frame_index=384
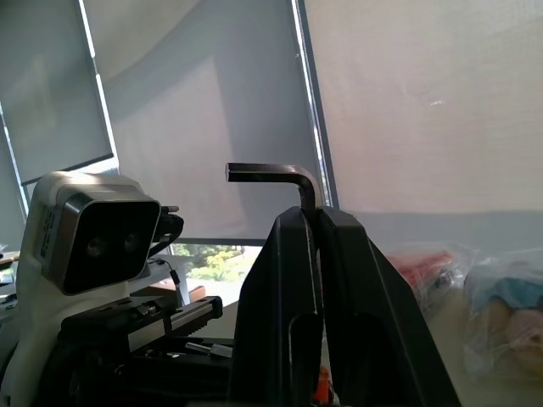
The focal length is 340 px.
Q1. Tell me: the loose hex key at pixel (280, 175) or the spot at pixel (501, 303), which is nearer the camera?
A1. loose hex key at pixel (280, 175)

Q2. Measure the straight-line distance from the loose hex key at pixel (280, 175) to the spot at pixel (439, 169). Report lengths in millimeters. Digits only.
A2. 728

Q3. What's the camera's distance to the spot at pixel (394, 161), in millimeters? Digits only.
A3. 790

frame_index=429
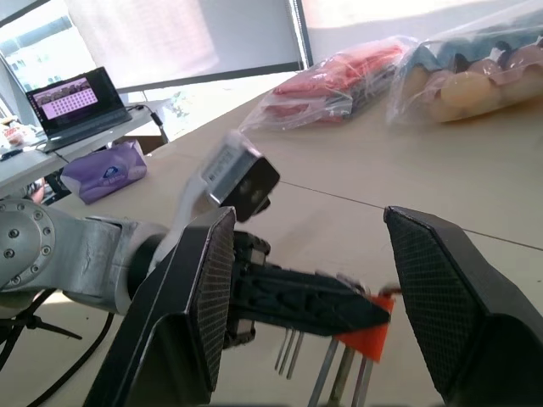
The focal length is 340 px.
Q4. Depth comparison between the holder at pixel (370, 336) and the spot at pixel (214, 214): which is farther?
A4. holder at pixel (370, 336)

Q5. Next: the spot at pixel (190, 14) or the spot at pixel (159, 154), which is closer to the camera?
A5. spot at pixel (159, 154)

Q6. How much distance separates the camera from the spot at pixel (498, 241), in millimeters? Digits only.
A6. 261

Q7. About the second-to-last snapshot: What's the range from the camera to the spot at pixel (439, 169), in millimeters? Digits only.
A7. 723

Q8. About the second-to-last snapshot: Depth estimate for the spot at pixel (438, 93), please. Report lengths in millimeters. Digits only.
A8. 695

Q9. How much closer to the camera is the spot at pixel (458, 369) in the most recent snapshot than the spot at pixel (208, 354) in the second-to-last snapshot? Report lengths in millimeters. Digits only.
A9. 56

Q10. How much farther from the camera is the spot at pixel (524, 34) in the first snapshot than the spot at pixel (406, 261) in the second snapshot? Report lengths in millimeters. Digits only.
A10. 494

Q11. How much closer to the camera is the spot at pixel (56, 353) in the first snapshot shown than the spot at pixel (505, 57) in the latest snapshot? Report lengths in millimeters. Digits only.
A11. 258

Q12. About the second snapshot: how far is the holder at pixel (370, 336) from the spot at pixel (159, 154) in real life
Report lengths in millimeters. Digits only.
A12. 681

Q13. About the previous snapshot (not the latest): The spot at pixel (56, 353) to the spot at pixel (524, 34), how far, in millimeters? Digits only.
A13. 783

